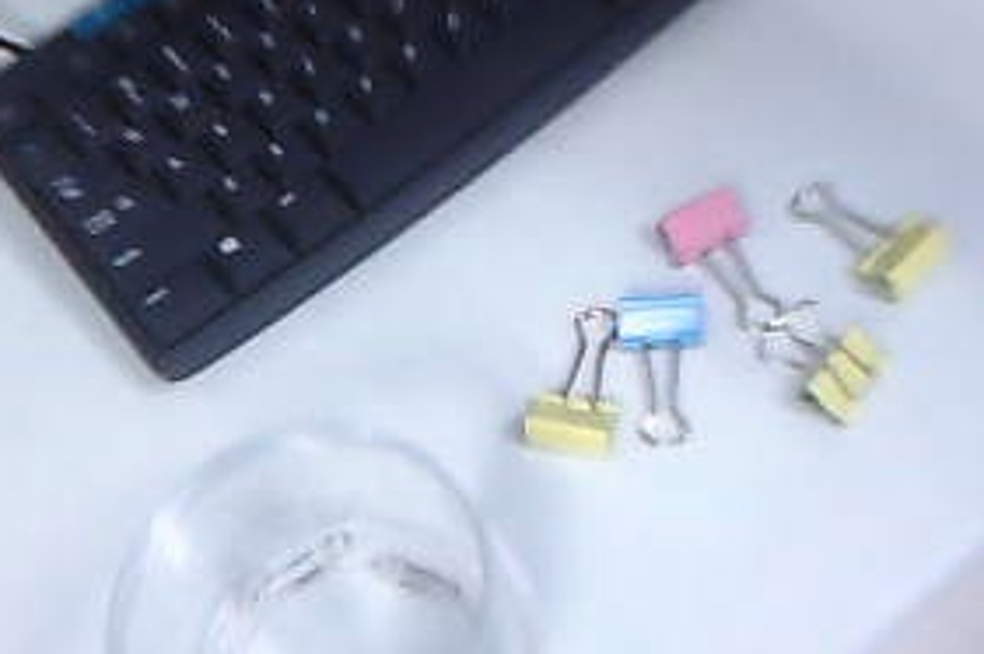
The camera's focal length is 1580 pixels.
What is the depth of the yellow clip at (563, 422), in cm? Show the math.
True size: about 2.7 cm
Endpoints: (523, 417), (613, 430)
Apparent size = sqrt((613 - 523)^2 + (430 - 417)^2) = 91 px
Depth = focal length * true size / apparent size = 1580 * 2.7 / 91 = 46.9 cm
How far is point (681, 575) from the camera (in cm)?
44.9
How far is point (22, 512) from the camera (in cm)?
49.3
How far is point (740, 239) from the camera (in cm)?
51.2
